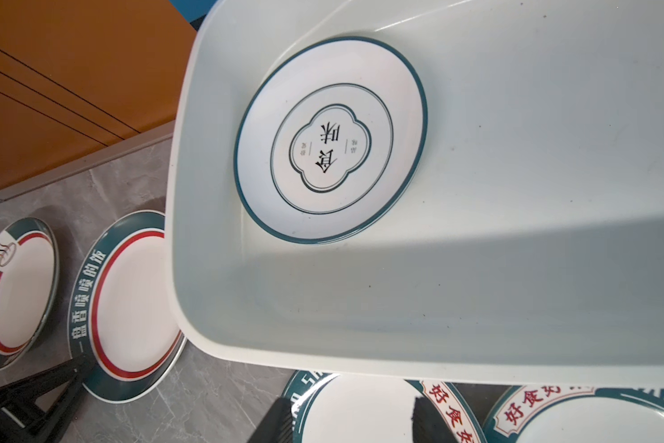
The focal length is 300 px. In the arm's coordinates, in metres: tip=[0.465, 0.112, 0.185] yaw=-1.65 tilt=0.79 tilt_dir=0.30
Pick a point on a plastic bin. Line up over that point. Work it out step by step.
Plastic bin: pixel (536, 306)
Spot straight below the gripper: (398, 373)
Error right in the image ≈ 0.087 m
Error up in the image ≈ 0.036 m
Image right, in the arm's axes = (cos(yaw), sin(yaw)) = (cos(-1.65), sin(-1.65)) = (-0.079, -0.997)
Image up, in the arm's axes = (-sin(yaw), cos(yaw)) = (0.997, -0.079)
Move = error right · image right + error up · image up = 0.087 · (-0.079, -0.997) + 0.036 · (0.997, -0.079) = (0.029, -0.090) m
New position = tip + move = (0.465, 0.112) + (0.029, -0.090) = (0.494, 0.022) m
Length of the move = √(0.029² + (-0.090)²) = 0.095 m
Lined up to begin with (within 0.02 m)? 0.095 ≥ 0.02, so no
